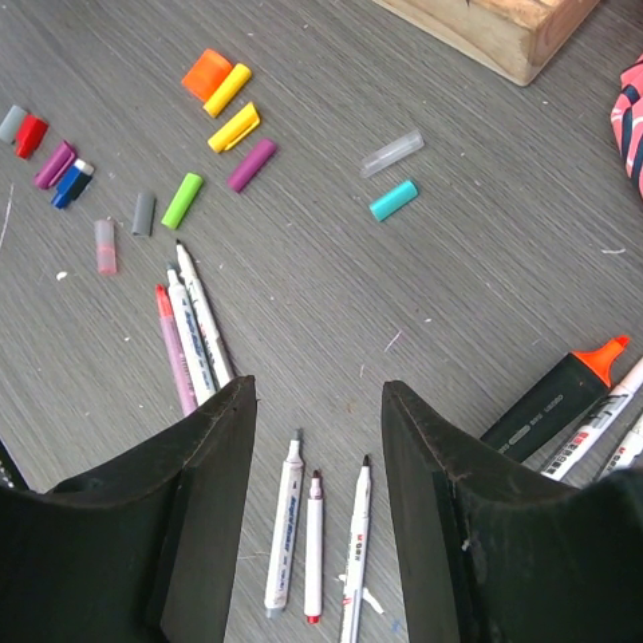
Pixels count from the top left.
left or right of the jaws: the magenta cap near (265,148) Left
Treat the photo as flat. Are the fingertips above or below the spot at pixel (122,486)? Above
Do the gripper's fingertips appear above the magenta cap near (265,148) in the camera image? No
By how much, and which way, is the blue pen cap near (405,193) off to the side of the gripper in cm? Right 5.2 centimetres
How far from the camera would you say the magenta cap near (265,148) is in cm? Approximately 35.7 centimetres
